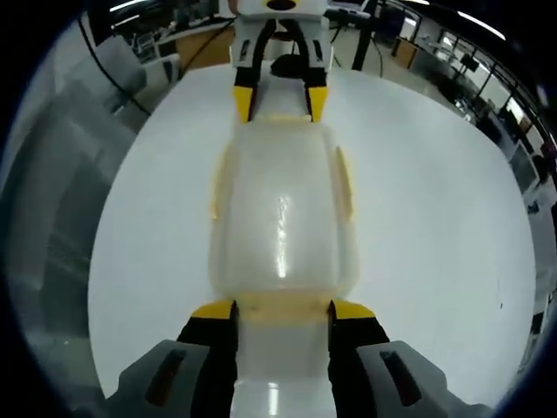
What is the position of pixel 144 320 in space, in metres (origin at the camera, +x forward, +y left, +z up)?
(0.108, 0.120, -0.093)

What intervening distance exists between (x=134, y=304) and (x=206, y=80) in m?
0.36

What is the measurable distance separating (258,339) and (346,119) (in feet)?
0.83

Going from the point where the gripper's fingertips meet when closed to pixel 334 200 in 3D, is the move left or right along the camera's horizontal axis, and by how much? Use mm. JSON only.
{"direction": "right", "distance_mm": 35}

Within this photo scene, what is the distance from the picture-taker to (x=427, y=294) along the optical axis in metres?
0.12

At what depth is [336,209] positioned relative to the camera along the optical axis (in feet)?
0.50

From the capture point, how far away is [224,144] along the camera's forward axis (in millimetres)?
181

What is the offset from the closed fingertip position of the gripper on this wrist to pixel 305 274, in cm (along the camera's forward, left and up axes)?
(0.1, -0.6, 1.2)

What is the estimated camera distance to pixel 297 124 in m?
0.19

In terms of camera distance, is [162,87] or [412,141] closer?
[412,141]

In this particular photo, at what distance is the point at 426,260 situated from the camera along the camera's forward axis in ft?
0.44

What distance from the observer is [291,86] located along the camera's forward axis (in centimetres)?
23.6

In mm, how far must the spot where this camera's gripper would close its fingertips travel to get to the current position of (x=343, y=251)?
47

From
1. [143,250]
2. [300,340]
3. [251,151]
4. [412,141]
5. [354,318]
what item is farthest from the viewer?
[412,141]

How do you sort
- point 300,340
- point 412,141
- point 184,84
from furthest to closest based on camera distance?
point 184,84 → point 412,141 → point 300,340

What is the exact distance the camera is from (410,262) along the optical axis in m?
0.14

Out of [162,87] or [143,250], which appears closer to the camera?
[143,250]

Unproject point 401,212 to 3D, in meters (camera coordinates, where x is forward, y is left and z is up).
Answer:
(0.154, -0.118, 0.002)

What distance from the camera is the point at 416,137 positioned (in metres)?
0.21

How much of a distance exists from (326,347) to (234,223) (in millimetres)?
121

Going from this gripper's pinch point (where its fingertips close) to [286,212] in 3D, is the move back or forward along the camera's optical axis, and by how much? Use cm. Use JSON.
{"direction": "forward", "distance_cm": 2.1}

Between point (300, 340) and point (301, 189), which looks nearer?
point (300, 340)

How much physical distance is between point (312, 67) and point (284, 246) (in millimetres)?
175

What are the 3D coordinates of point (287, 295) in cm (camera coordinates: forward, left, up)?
(11.7, -0.4, -5.5)

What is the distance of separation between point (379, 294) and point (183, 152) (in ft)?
0.78

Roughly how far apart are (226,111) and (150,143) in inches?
4.45

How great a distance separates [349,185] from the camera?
0.15 meters
